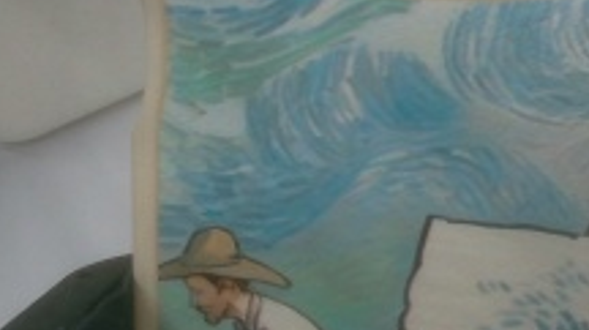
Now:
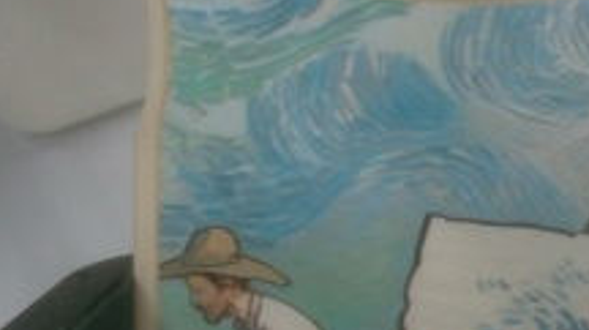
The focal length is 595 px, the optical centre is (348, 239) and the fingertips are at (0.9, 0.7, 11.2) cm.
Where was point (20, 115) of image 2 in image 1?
out of view
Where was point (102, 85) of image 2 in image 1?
[75, 91]
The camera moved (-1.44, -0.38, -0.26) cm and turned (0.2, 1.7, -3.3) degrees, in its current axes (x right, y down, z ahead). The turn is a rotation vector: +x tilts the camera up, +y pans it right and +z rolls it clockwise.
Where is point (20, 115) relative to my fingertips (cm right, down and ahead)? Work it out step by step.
Same point in image 1: out of view, so can't triangulate
Estimated depth ≈ 22.6 cm
Right of the camera = (x - centre x) × depth / focal length = (20 - 348) × 22.6 / 595 = -12.5 cm
Down from the camera = (y - centre y) × depth / focal length = (115 - 239) × 22.6 / 595 = -4.7 cm
From the fingertips = (right, down, depth) - fingertips = (-12.5, -4.7, 22.6) - (0.9, 0.7, 11.2) = (-13.4, -5.4, 11.4) cm
Would the fingertips close on that exact spot? no
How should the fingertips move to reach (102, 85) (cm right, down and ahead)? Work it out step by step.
Same point in image 1: (75, 91)
Lens distortion: small
Without the rotation = (75, 91) rotated by (-0.2, -1.7, 3.3) degrees = (63, 75)
Disparity in x = 63 - 102 = -39 px
Pixels from centre = 63 - 348 = -285 px
Depth = (focal length × move right - pixels from centre × move ahead) / disparity = (595 × (-1.44) - (-285) × (-0.26)) / (-39) = (-856.8 - 74.1) / (-39) = -930.9 / (-39) = 23.9 cm
Right of the camera = (x - centre x) × depth / focal length = (102 - 348) × 23.9 / 595 = -9.9 cm
Down from the camera = (y - centre y) × depth / focal length = (85 - 239) × 23.9 / 595 = -6.2 cm
From the fingertips = (right, down, depth) - fingertips = (-9.9, -6.2, 23.9) - (0.9, 0.7, 11.2) = (-10.8, -6.9, 12.7) cm
Would the fingertips close on that exact spot? no
